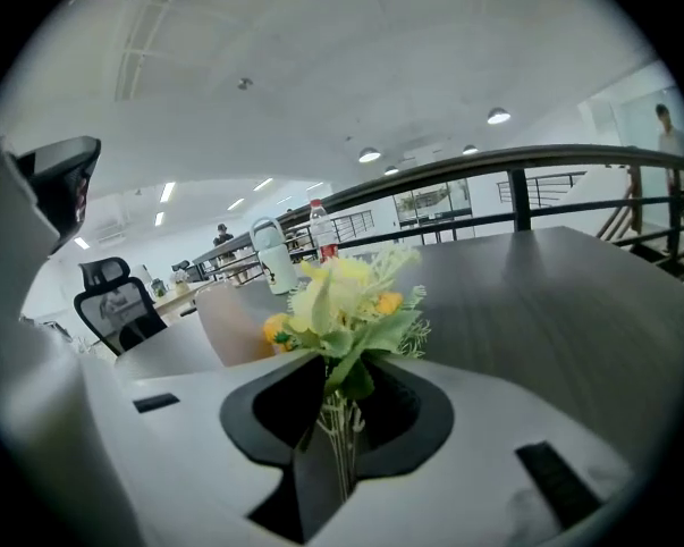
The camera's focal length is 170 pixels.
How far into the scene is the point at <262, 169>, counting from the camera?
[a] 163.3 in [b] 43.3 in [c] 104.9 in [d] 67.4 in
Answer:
c
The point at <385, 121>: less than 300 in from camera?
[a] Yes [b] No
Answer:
a
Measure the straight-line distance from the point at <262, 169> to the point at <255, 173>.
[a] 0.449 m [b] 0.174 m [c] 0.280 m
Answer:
b
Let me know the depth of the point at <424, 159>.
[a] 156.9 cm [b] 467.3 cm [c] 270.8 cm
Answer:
b
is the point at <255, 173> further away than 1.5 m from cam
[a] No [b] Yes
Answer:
b
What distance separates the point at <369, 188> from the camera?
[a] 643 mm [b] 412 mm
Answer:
a
